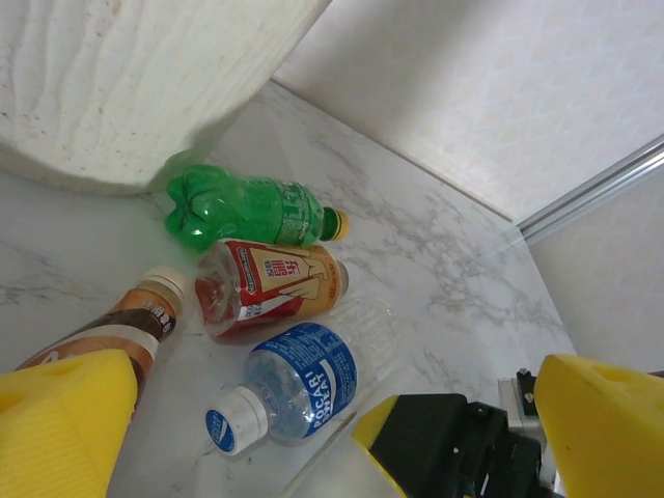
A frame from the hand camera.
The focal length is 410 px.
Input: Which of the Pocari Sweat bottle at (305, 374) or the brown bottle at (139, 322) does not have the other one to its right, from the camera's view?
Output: the Pocari Sweat bottle
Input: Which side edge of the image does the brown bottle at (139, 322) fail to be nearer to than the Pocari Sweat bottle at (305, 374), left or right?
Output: right
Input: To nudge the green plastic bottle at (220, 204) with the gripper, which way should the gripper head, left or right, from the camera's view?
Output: left
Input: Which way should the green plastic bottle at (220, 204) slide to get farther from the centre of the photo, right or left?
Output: left
